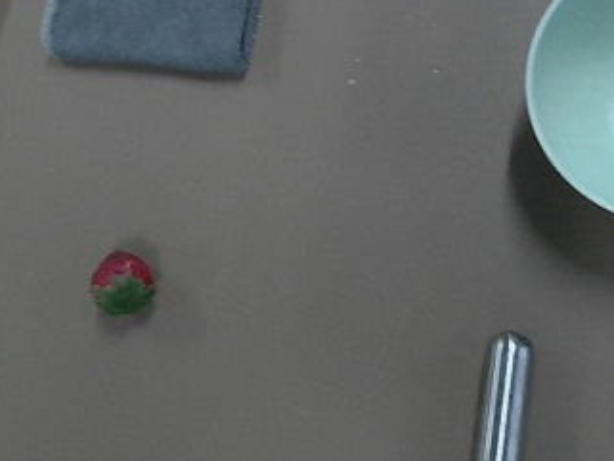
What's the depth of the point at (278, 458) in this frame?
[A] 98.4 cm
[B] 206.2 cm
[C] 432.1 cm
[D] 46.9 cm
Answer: [D]
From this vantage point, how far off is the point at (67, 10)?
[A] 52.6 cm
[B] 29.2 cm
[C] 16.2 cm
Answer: [A]
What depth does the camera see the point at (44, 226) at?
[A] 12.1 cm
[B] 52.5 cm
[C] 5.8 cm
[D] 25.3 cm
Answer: [B]
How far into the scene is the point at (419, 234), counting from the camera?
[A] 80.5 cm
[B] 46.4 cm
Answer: [B]
